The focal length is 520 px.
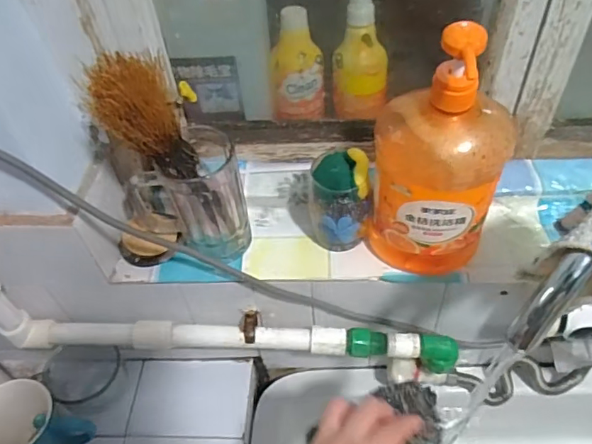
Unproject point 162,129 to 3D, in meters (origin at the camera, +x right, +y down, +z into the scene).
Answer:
(-0.112, -0.077, 0.440)

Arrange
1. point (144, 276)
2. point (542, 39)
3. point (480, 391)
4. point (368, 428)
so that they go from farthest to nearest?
point (480, 391), point (144, 276), point (542, 39), point (368, 428)

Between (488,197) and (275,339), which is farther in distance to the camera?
(275,339)

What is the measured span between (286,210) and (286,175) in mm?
42

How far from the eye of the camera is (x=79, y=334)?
1.959ft

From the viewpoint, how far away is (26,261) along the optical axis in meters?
0.585

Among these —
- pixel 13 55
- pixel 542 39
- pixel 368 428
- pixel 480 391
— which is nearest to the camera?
pixel 368 428

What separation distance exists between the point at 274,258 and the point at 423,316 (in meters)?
0.197

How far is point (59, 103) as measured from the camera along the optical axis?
497mm

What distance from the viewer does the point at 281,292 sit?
22.94 inches

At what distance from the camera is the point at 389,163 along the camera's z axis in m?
0.455

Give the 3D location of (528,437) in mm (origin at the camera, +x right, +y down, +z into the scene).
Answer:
(402, 374, 863)

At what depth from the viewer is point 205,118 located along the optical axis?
0.644 metres

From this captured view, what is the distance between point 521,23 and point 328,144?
0.779 ft

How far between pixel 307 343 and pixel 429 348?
0.141 m

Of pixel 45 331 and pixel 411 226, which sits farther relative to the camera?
pixel 45 331

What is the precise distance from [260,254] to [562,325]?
32.6 cm

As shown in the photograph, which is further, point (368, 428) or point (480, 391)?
point (480, 391)

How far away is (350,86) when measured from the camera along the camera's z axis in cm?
62.4

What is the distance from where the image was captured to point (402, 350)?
1.931ft

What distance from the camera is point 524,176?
1.978 feet

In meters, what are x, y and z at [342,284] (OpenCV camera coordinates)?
(0.053, 0.070, 0.576)

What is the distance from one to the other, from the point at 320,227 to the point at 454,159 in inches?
7.12
